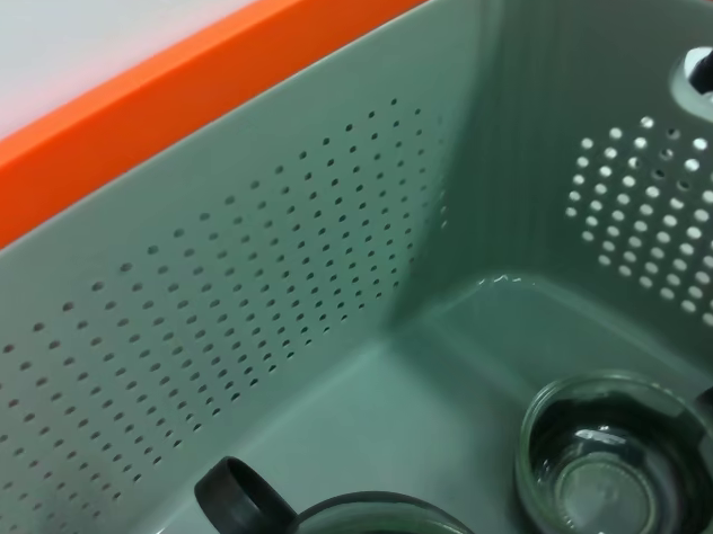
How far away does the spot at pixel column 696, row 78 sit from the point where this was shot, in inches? Around 9.4 in.
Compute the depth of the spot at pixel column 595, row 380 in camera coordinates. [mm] The spot at pixel column 595, row 380 sits about 277 mm away.
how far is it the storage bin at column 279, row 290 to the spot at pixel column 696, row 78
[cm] I'd say 16.7 cm.
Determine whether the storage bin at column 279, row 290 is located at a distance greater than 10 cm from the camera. yes
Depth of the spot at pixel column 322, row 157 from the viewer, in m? It's about 0.244 m away.
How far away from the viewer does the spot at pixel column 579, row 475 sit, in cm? It's about 29.0 cm away.
